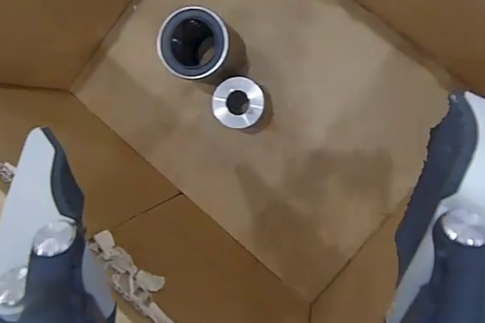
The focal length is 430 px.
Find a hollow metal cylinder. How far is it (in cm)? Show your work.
Location: (197, 46)
Opposite edges: (173, 74), (225, 23)
Apparent size = √((225 - 173)² + (74 - 23)²) = 73 px
Real size ≈ 5.0 cm
Depth = focal length · real size / apparent size = 430 · 5.0 / 73 = 29.5 cm
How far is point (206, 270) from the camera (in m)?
0.283
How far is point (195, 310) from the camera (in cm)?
23.8
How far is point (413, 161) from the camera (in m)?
0.333
